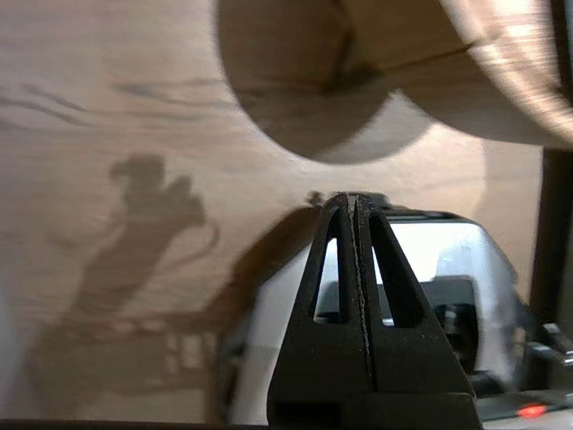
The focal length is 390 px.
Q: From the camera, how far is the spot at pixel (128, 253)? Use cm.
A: 81.0 cm
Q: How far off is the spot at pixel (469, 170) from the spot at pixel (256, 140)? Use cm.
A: 47.2 cm
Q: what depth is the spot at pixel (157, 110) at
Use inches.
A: 29.6 in
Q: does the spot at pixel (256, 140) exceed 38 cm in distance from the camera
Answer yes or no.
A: yes
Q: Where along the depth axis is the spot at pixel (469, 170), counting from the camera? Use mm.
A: 837 mm
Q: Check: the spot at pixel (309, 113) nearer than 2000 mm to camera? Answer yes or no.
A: yes
